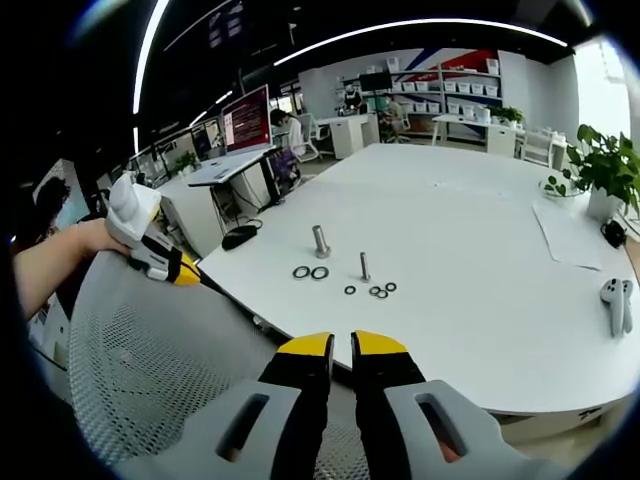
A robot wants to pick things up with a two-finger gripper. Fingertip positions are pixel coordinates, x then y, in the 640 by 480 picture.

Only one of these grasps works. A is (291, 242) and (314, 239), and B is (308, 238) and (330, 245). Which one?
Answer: B

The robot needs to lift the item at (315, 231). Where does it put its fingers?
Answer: [[306, 244], [333, 238]]

